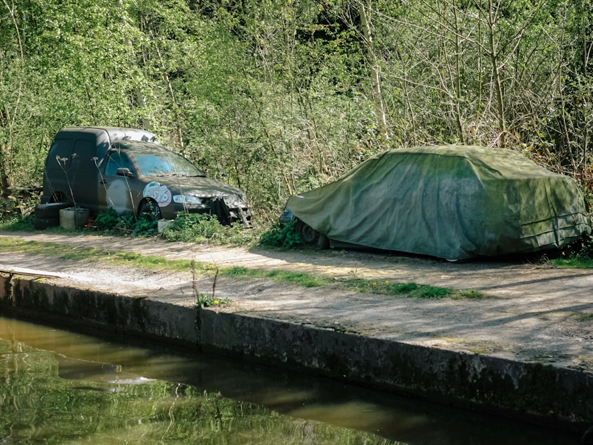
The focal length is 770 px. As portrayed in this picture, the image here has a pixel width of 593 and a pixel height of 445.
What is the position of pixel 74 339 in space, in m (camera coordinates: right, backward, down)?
(-2.50, -8.64, 1.31)

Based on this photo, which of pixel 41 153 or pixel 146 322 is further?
pixel 41 153

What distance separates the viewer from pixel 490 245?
10.0 m

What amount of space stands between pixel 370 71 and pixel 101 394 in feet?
38.1

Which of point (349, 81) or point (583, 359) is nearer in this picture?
point (583, 359)

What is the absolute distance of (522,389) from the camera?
5.50 metres

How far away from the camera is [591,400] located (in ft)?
17.0

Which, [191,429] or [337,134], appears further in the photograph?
[337,134]

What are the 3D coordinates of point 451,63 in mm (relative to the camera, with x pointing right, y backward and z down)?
(3003, -14817, -3081)

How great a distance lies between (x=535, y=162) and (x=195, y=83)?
397 inches

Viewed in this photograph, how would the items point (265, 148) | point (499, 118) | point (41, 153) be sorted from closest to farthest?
point (499, 118)
point (265, 148)
point (41, 153)

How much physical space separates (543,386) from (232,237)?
8.19 metres

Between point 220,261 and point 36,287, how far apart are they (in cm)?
269

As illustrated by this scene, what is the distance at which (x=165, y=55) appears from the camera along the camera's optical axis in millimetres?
24872

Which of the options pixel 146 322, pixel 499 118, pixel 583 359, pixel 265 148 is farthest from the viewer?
pixel 265 148

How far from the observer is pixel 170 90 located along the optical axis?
21.7 m

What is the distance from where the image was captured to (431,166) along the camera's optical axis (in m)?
10.8

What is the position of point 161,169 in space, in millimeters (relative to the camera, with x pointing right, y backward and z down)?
(-2617, -14931, -1024)

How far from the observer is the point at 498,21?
46.6ft

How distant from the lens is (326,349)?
22.0ft

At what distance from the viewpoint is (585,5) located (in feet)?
46.8

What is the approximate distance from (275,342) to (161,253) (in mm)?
5508

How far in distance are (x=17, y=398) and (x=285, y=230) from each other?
6.44 m
